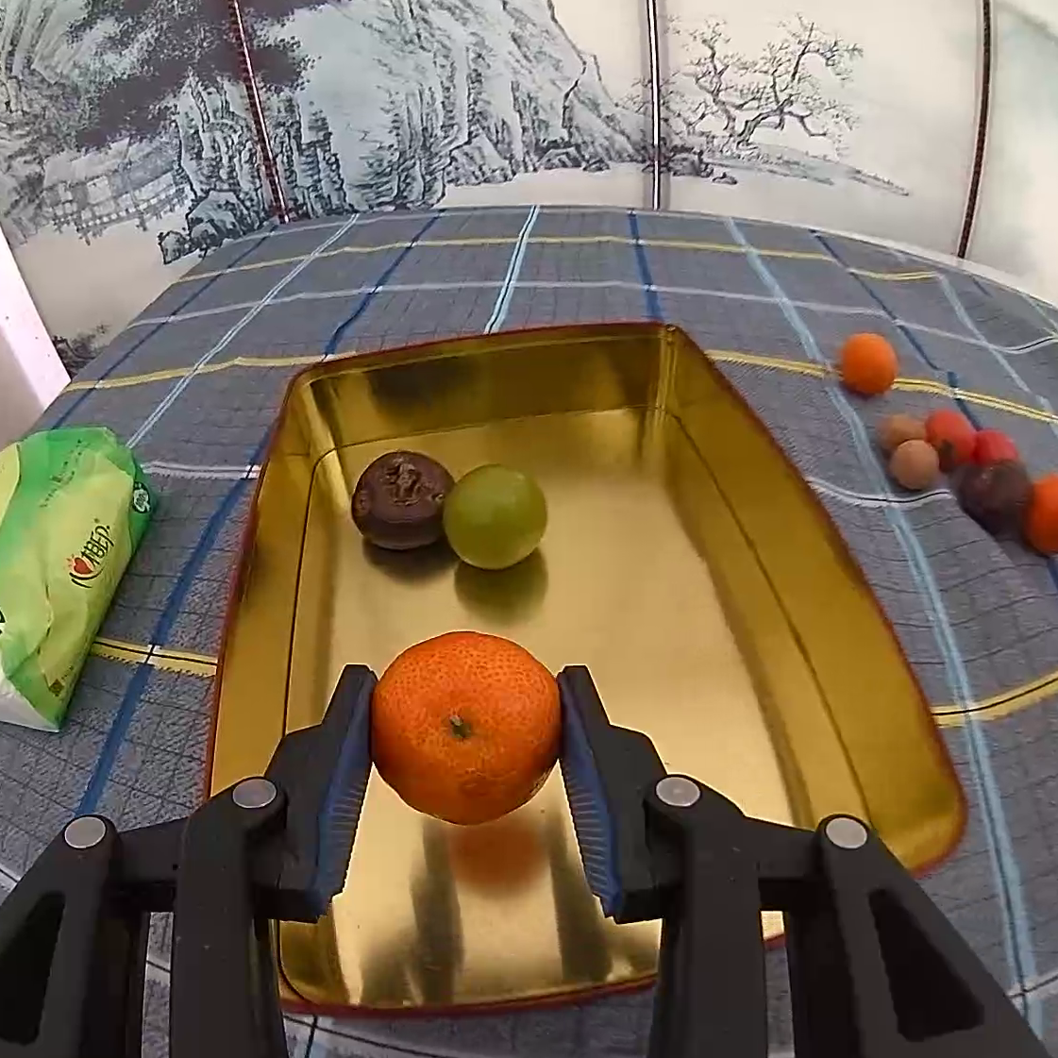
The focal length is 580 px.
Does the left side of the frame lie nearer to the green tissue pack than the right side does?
yes
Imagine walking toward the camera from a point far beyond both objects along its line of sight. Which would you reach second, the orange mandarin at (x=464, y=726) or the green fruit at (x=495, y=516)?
the orange mandarin
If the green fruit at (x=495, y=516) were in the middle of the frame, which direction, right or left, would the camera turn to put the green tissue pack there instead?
left
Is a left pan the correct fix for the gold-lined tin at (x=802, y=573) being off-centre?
no
